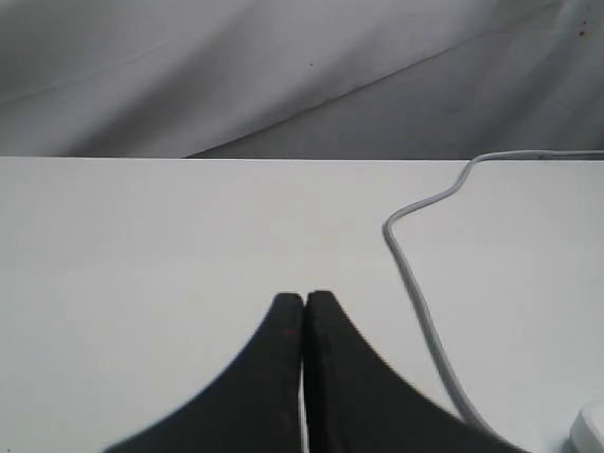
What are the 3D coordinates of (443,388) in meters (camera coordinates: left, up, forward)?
(-0.097, -0.111, 0.363)

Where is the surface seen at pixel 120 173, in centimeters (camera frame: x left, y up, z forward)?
(21.8, 6.4, 62.5)

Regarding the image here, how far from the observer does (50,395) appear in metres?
0.344

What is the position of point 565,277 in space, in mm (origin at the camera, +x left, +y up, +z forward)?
(-239, -47, 480)

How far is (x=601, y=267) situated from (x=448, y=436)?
1.669 ft

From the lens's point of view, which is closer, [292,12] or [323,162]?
[323,162]

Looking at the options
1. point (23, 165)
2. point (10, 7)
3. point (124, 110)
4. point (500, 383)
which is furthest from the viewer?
point (124, 110)

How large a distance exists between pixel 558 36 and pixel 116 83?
73.5 cm

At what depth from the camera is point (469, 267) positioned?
1.595ft

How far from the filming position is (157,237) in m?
0.509

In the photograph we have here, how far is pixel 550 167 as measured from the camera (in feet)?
2.283

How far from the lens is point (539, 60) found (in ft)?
2.964

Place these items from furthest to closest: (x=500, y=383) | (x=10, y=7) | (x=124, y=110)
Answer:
(x=124, y=110) → (x=10, y=7) → (x=500, y=383)

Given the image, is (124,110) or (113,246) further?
(124,110)

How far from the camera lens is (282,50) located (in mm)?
829

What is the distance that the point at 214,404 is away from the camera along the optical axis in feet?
0.236

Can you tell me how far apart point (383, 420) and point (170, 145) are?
2.835ft

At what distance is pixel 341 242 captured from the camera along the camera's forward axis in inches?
20.28

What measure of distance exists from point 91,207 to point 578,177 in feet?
1.933

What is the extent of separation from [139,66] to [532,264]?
2.052 ft

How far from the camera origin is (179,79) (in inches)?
32.45

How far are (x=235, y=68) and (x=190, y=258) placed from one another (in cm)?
45.1

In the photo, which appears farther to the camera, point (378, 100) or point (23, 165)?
point (378, 100)
